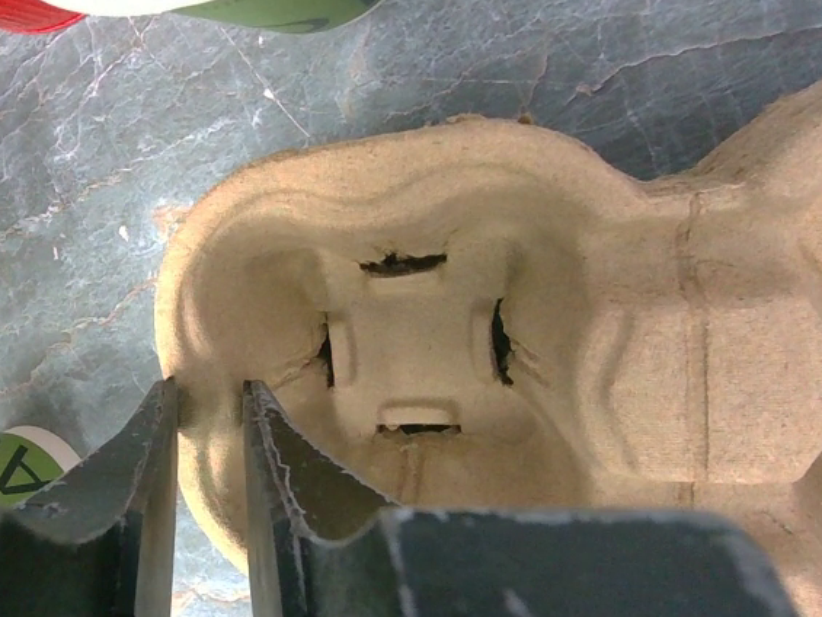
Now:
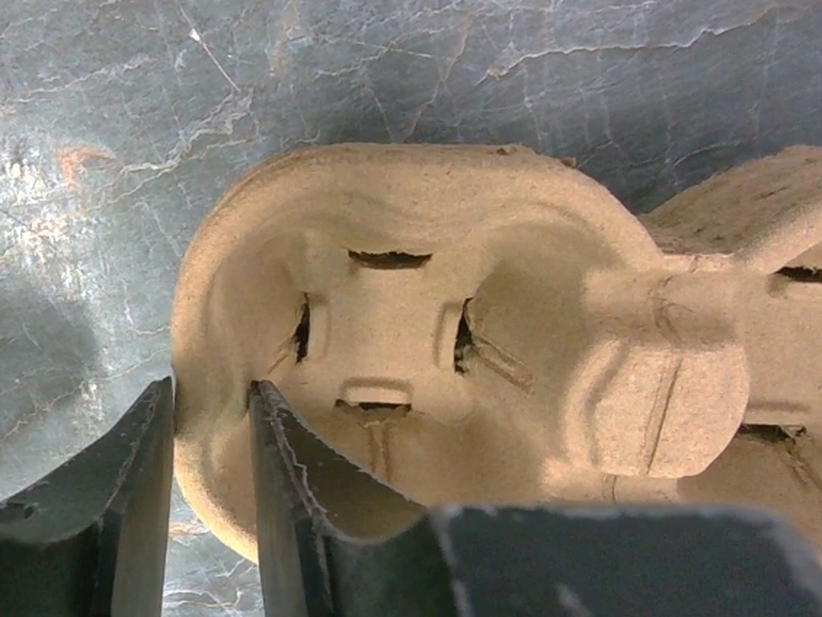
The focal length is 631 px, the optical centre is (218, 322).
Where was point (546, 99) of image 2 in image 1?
[655, 110]
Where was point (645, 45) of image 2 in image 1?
[783, 31]
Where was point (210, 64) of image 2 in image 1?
[284, 119]
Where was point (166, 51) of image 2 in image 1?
[244, 112]
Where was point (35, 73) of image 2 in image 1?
[135, 145]
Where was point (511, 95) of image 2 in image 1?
[609, 110]
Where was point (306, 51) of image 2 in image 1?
[375, 94]
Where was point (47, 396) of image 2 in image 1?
hidden
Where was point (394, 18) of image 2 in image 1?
[464, 49]
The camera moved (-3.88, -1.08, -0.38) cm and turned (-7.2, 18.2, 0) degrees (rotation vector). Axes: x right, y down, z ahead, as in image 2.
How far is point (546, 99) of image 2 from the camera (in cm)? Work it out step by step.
Same point in image 1: (655, 110)
Lens distortion: small
Corrected for the turn = (655, 110) rotated by (7.2, -18.2, 0) degrees = (418, 56)
Parallax in x = 418 - 546 = -128 px
Pixels from centre = 418 - 218 = 200 px
Depth = (focal length * move right - pixels from centre * move ahead) / parallax = (631 * (-3.88) - 200 * (-0.38)) / (-128) = (-2448.28 - (-76)) / (-128) = -2372.28 / (-128) = 18.5 cm
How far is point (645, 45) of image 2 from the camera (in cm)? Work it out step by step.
Same point in image 1: (783, 31)
Lens distortion: small
Corrected for the turn = (783, 31) rotated by (7.2, -18.2, 0) degrees = (515, -2)
Parallax in x = 515 - 645 = -130 px
Pixels from centre = 515 - 218 = 297 px
Depth = (focal length * move right - pixels from centre * move ahead) / parallax = (631 * (-3.88) - 297 * (-0.38)) / (-130) = (-2448.28 - (-112.86)) / (-130) = -2335.42 / (-130) = 18.0 cm
